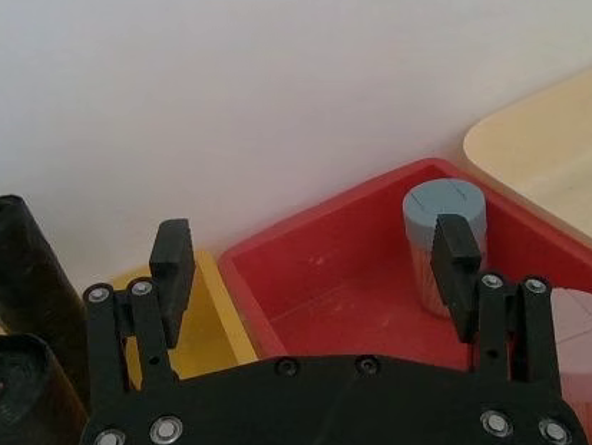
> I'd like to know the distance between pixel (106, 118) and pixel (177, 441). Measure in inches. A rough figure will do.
10 in
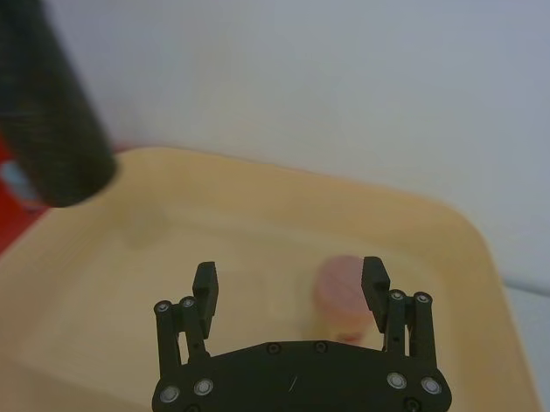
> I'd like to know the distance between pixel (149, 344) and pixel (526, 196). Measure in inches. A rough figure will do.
13 in
